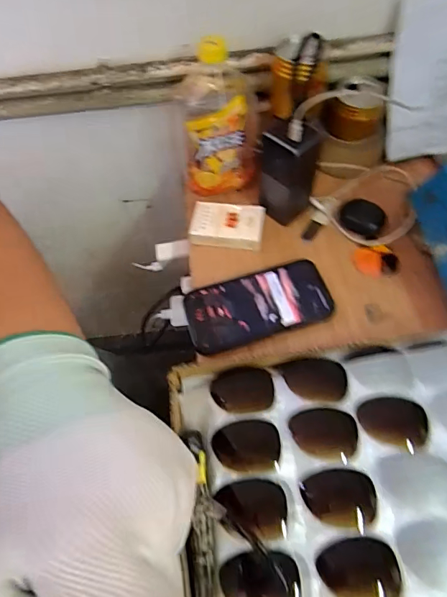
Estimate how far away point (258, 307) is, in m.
0.48
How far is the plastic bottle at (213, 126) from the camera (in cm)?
54.1
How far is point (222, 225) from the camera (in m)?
0.54
